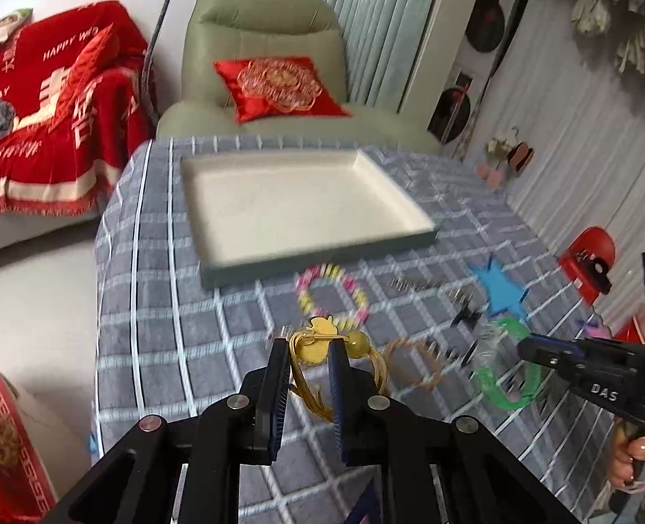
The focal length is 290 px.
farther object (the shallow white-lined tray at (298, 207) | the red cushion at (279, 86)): the red cushion
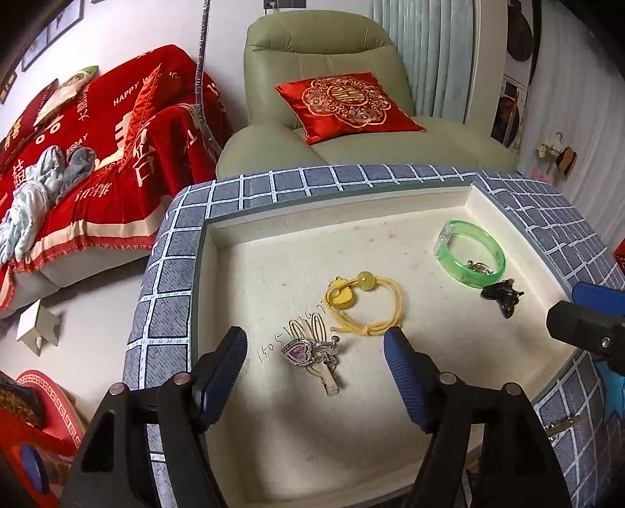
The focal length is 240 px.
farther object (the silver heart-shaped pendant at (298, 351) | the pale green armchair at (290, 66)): the pale green armchair
